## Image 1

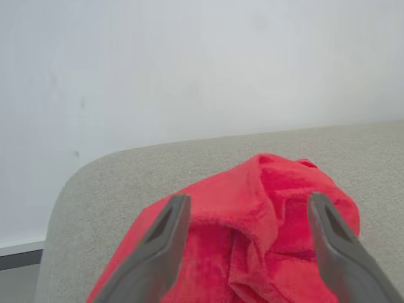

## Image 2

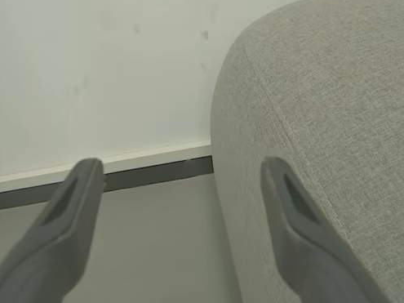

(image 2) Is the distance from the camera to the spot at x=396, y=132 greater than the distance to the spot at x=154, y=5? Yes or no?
no
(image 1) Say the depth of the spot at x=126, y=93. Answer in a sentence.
The camera is separated from the spot at x=126, y=93 by 510 millimeters.
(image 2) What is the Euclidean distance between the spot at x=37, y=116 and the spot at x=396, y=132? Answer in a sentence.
The Euclidean distance from the spot at x=37, y=116 to the spot at x=396, y=132 measures 502 millimeters.
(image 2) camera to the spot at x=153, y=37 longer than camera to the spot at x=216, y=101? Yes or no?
yes
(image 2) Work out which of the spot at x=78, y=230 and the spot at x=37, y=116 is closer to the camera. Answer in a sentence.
Comparing the spot at x=78, y=230 with the spot at x=37, y=116, the nearer to the camera is the spot at x=78, y=230.
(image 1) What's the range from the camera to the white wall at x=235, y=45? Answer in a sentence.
From the lens, the white wall at x=235, y=45 is about 495 millimeters away.
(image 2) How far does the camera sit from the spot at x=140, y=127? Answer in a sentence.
The camera sees the spot at x=140, y=127 at a depth of 602 millimeters.
